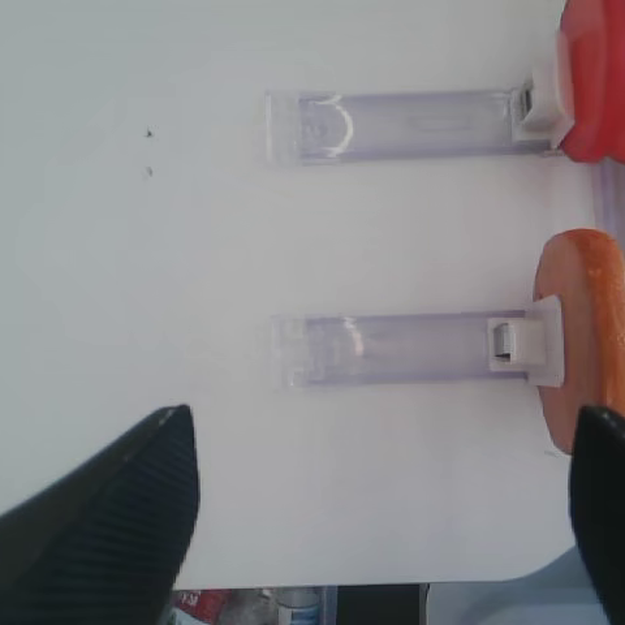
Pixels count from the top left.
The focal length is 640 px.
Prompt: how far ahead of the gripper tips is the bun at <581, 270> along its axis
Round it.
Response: 5 inches

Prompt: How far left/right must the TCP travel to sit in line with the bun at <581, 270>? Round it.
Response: right: 3 inches

